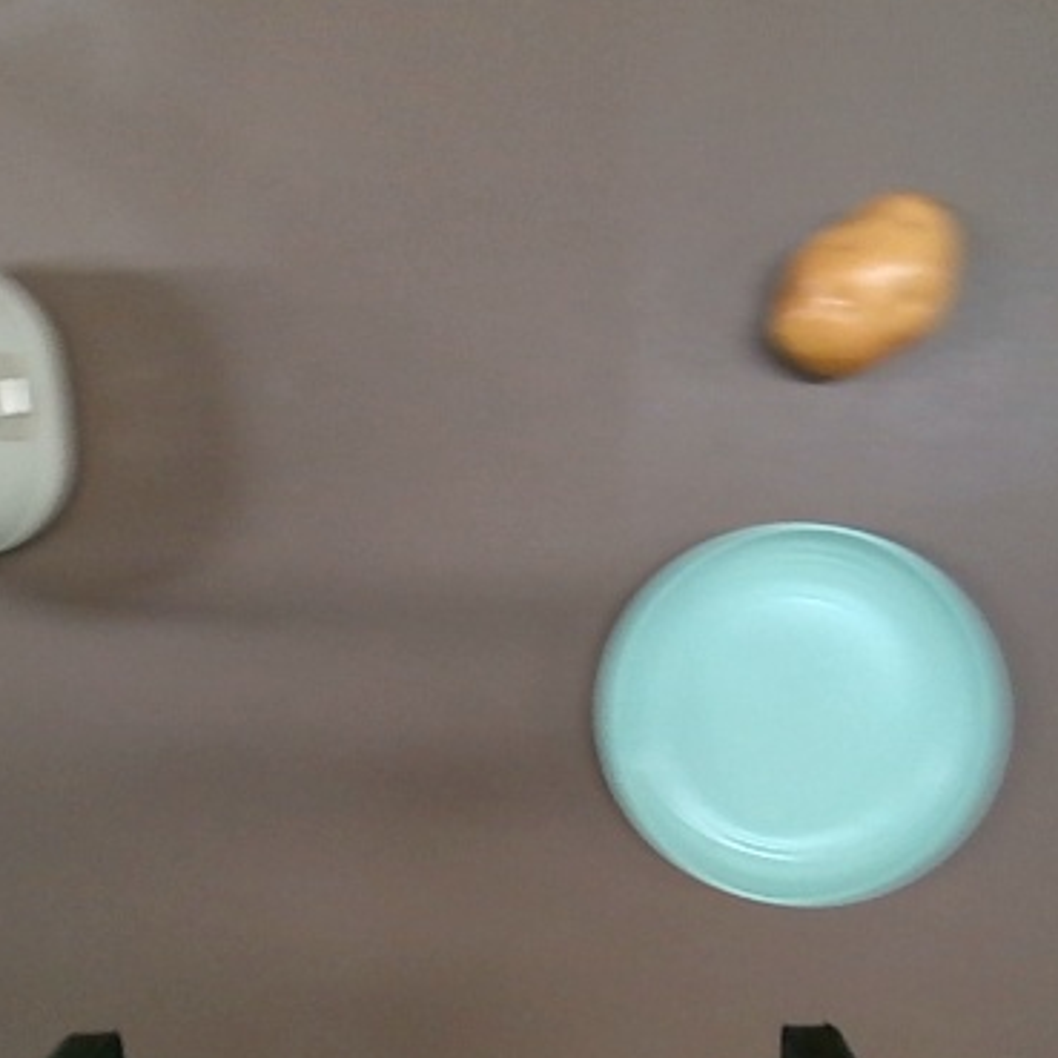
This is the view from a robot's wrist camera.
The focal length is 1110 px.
- the mint-green plate - width: 21.4 centimetres
- camera depth of the mint-green plate: 57.9 centimetres
